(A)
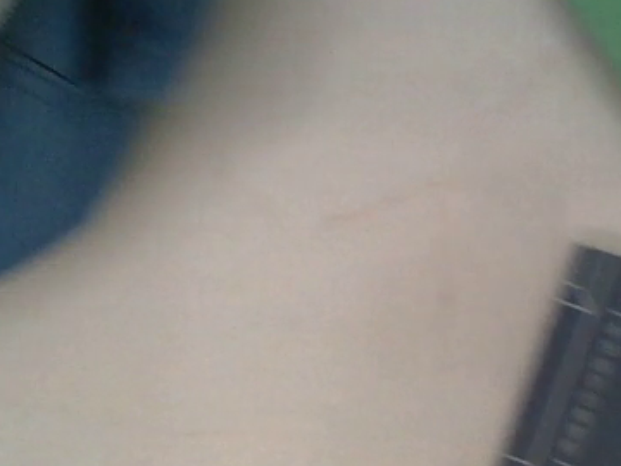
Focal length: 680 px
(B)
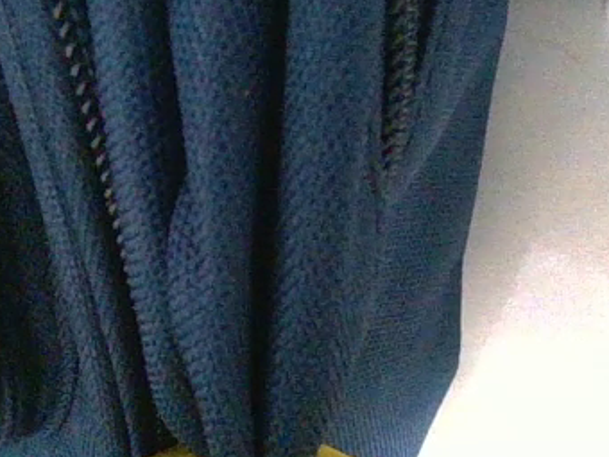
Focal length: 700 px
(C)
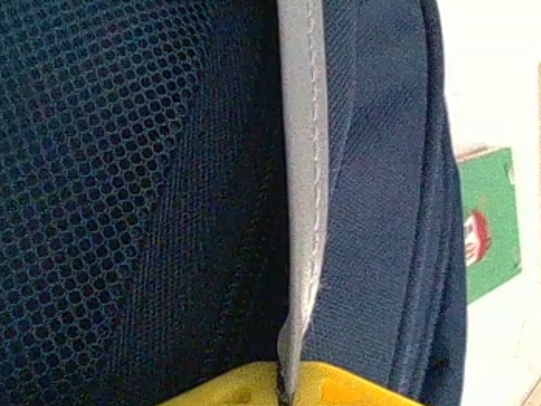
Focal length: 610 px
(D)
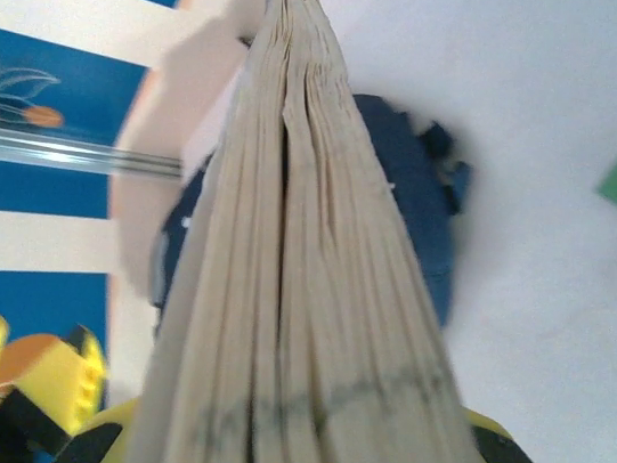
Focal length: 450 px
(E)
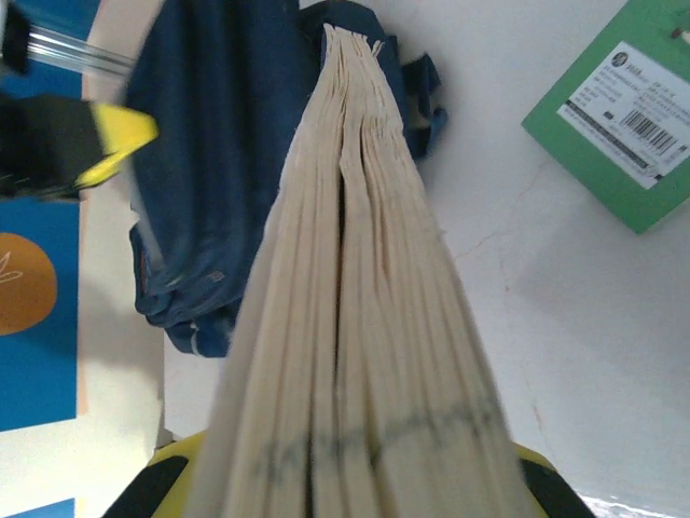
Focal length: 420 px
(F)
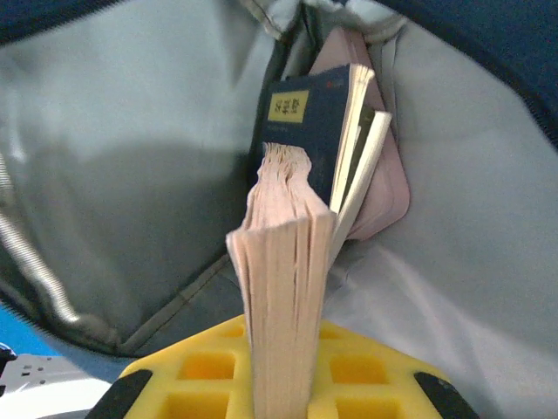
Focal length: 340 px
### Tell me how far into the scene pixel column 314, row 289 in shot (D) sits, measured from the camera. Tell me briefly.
About 64 millimeters from the camera.

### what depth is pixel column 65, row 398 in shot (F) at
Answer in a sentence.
I'd estimate 399 millimeters.

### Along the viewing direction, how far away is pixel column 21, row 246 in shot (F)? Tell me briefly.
Looks like 162 millimeters.

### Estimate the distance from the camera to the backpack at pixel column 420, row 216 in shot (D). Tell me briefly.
Approximately 316 millimeters.

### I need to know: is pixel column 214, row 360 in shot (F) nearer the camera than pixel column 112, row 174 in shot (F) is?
Yes.

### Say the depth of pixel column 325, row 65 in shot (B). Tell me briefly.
About 61 millimeters from the camera.

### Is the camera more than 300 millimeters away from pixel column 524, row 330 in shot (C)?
Yes.

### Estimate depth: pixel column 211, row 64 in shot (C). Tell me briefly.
Somewhere near 113 millimeters.

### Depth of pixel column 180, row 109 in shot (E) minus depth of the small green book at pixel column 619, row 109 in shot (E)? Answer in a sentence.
That's about 92 millimeters.

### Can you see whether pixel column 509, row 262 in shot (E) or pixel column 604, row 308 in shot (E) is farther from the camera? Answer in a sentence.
Pixel column 509, row 262 in shot (E) is further.

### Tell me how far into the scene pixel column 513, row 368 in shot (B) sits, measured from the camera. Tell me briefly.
Maybe 166 millimeters.

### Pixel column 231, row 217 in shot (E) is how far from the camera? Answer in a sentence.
It's 303 millimeters away.

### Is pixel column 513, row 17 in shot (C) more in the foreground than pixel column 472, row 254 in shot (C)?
No.

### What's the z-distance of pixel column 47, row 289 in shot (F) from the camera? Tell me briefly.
170 millimeters.

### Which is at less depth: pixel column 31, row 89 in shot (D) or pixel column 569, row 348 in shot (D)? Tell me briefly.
Pixel column 569, row 348 in shot (D).

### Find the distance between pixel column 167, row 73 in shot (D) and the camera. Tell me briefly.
About 703 millimeters.

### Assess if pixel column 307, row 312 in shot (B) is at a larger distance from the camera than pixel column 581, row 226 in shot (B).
No.

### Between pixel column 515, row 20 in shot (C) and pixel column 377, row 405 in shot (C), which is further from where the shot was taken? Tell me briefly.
pixel column 515, row 20 in shot (C)

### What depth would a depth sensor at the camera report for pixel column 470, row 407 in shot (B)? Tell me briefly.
Depth: 173 millimeters.

